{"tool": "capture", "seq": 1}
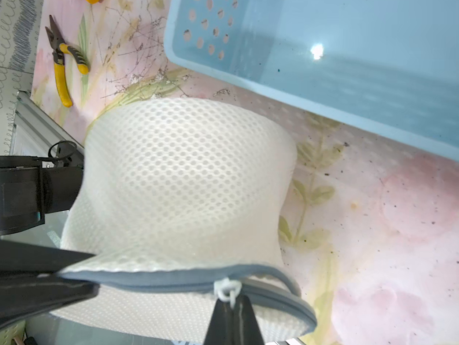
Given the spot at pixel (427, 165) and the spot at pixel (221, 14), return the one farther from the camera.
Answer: The spot at pixel (221, 14)
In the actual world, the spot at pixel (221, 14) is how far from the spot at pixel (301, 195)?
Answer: Around 17.3 cm
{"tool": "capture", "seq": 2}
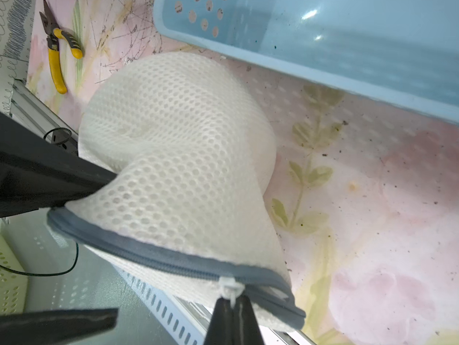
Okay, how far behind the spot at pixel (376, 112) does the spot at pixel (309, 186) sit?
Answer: Around 3.1 cm
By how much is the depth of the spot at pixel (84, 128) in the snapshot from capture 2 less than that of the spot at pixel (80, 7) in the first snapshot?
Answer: 25.9 cm
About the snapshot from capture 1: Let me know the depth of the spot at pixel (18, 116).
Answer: Around 54.0 cm
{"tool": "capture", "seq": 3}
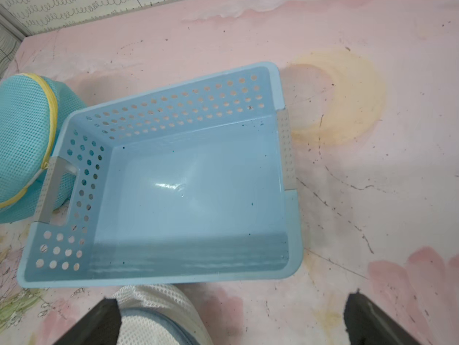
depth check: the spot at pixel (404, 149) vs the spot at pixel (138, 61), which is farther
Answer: The spot at pixel (138, 61)
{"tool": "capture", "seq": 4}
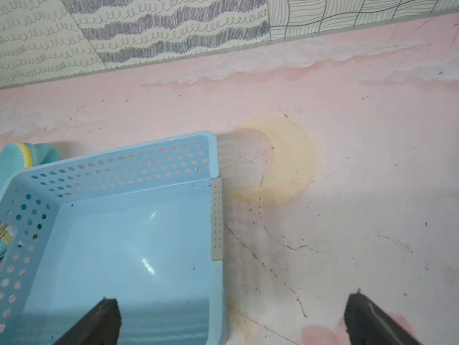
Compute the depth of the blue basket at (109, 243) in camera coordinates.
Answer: Around 34.3 cm
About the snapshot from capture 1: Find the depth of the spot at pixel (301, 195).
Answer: Around 23.3 cm
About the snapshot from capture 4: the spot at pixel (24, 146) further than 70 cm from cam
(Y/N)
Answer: N
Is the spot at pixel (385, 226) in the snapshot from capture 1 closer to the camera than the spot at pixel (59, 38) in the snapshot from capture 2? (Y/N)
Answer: Y
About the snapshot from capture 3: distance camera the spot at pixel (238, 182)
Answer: Around 31.9 cm
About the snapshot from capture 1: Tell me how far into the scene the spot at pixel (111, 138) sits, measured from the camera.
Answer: Around 13.4 cm
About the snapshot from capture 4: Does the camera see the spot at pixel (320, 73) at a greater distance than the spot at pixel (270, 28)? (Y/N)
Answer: N
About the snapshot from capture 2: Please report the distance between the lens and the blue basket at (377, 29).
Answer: Around 18.3 cm
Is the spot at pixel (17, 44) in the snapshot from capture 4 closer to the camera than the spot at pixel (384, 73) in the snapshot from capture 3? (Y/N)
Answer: N
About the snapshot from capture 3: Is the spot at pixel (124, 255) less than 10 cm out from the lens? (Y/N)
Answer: N
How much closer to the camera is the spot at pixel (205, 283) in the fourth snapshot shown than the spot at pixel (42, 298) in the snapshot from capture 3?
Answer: 5.8 cm
